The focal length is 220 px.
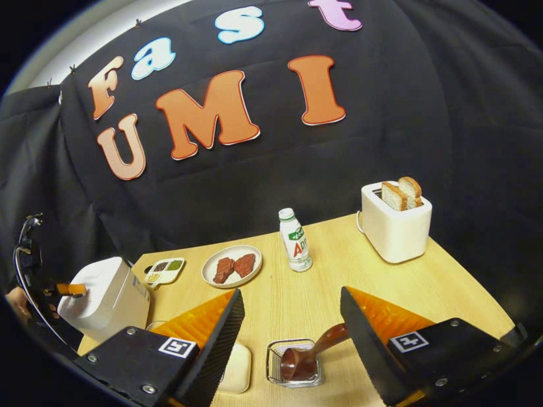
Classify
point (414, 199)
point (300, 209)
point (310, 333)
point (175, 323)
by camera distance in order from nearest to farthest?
point (175, 323) < point (310, 333) < point (414, 199) < point (300, 209)

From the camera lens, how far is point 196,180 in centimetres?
81.7

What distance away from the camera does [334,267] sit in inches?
20.78

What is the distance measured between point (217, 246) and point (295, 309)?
514mm

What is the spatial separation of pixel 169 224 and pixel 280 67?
90.8 cm

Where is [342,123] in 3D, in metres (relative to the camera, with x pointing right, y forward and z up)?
(0.256, 0.682, 0.330)

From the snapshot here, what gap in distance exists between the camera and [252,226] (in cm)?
89.8

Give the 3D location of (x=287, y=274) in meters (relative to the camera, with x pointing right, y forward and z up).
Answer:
(0.043, 0.561, -0.226)

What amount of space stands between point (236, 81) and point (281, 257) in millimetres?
706

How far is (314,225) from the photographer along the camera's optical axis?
0.797 metres

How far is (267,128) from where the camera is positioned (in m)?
0.711

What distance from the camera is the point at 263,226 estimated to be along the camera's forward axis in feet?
2.935

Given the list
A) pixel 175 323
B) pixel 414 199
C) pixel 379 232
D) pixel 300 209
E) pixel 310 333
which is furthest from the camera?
pixel 300 209

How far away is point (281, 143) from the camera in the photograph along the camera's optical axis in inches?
28.82

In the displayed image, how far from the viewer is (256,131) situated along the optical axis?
28.13 inches

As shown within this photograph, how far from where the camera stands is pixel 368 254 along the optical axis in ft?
1.745

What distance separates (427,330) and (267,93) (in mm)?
785

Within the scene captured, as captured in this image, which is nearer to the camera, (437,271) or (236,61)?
(437,271)

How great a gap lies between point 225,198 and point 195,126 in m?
0.351

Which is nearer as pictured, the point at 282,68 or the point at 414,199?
the point at 414,199

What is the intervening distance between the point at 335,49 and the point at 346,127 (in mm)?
362

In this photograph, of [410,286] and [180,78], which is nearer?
[410,286]

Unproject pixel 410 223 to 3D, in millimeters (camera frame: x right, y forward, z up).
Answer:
(302, 388, -52)
